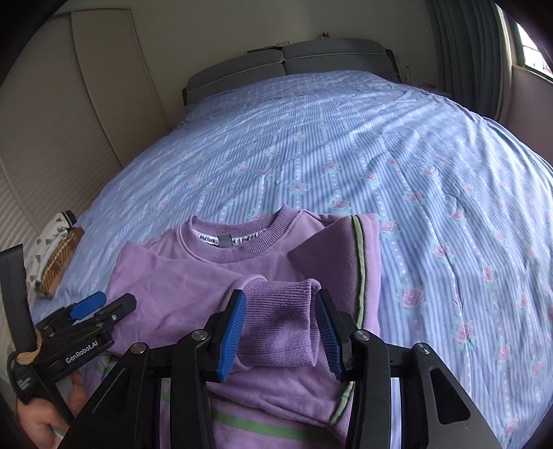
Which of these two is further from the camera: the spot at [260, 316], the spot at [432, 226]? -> spot at [432, 226]
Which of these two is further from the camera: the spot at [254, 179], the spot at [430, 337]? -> spot at [254, 179]
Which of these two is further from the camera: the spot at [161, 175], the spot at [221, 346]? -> spot at [161, 175]
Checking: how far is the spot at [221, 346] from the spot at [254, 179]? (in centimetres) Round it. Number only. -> 28
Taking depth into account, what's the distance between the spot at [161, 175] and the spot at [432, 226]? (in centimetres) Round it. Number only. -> 57
